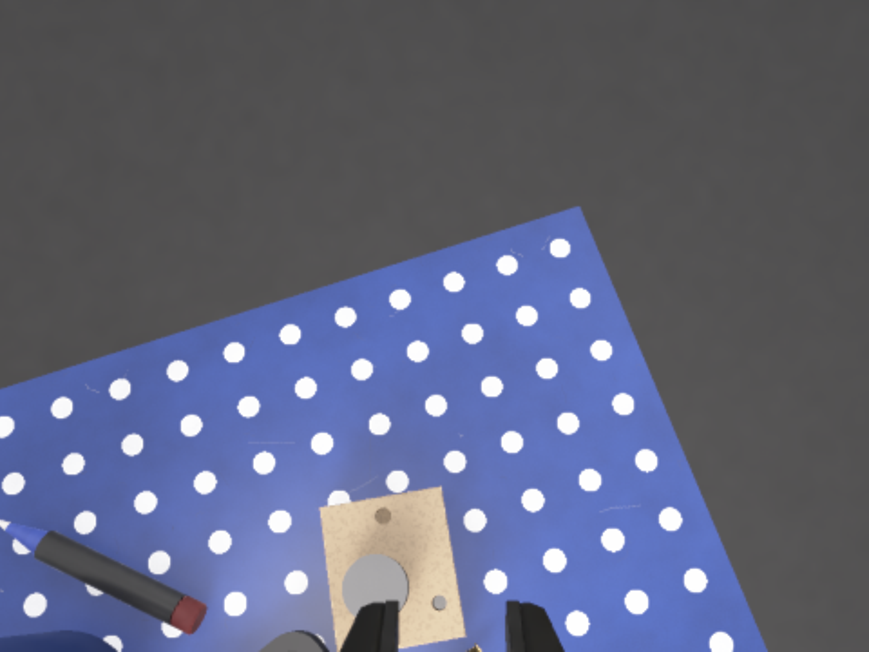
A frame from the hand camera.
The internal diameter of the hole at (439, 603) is 0.7 cm.
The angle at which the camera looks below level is 73 degrees.
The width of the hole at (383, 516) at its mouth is 0.8 cm.
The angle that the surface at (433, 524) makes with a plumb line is 90 degrees.
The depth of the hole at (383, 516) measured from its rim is 0.4 cm.
